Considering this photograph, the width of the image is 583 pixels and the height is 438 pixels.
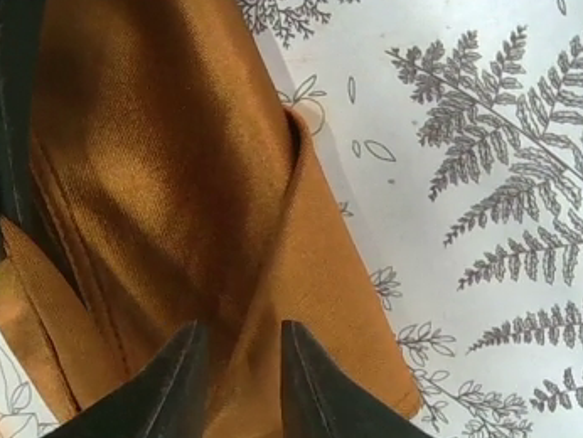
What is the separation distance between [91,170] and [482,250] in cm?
11.2

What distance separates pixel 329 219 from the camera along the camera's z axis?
176 millimetres

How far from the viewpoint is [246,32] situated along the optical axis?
0.587 feet

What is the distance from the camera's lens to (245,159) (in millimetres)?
175

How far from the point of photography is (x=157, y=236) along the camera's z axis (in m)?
0.190

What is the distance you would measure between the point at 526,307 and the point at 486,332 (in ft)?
0.041

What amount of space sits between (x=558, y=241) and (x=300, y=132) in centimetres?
7.3

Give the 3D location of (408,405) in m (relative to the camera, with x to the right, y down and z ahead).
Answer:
(0.032, 0.052, 0.184)

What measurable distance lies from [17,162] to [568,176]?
0.447ft

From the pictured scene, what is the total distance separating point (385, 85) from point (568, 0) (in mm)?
48

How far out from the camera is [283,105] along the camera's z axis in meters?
0.184

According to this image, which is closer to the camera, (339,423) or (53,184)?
(339,423)

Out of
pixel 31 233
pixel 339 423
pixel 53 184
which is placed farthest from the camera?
pixel 53 184

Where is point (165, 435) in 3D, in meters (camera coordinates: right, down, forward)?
(-0.016, 0.028, 0.083)

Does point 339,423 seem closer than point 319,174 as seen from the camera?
Yes

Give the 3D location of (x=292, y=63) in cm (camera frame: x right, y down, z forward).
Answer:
(0.0, -4.2, 18.3)

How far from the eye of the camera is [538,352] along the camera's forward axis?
0.181 m

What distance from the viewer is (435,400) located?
0.188m

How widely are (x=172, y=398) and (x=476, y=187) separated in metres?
0.111

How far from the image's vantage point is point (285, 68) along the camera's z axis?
18.3 cm

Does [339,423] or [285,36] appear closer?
[339,423]

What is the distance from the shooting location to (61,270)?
18.4cm

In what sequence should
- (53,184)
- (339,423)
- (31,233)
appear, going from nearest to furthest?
(339,423)
(31,233)
(53,184)
